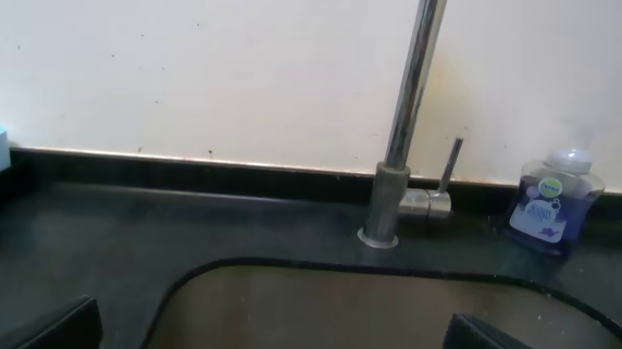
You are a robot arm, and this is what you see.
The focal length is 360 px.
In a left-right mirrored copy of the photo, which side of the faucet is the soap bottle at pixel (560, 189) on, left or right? left
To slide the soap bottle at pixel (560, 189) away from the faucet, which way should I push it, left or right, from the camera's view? right
